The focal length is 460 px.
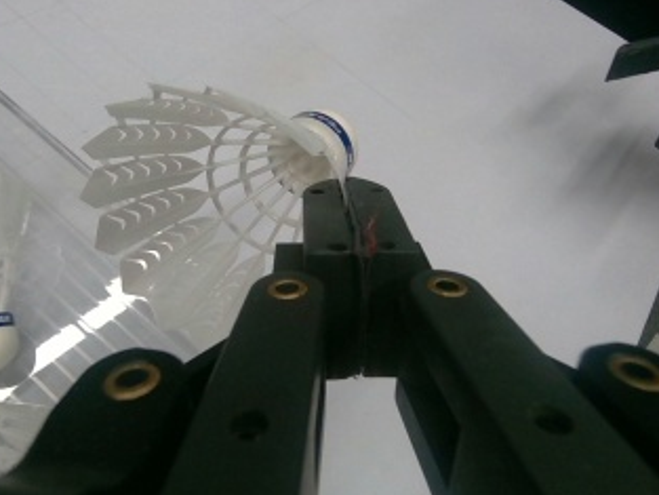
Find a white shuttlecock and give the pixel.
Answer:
(188, 173)

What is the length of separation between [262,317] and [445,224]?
0.828 ft

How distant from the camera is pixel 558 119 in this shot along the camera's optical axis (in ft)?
1.29

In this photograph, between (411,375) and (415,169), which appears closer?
(411,375)

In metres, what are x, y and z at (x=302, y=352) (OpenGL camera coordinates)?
(-0.004, -0.015, -0.065)

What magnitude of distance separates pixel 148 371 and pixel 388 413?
0.20 metres

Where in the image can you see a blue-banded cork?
[325,137]

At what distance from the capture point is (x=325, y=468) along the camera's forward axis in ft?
0.71

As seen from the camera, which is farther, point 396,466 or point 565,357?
point 565,357

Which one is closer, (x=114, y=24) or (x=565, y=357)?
(x=565, y=357)

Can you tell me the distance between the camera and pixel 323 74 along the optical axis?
34.7 centimetres

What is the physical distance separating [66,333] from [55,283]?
0.091 ft

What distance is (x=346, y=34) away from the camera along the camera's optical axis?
37.8cm

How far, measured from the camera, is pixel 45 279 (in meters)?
0.23

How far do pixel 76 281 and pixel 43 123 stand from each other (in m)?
0.11

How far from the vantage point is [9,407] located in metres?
0.18

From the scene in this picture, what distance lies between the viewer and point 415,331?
0.07 metres

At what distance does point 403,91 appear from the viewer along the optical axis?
0.36 meters

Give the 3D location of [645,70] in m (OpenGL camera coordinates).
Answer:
(0.219, 0.123, -0.320)
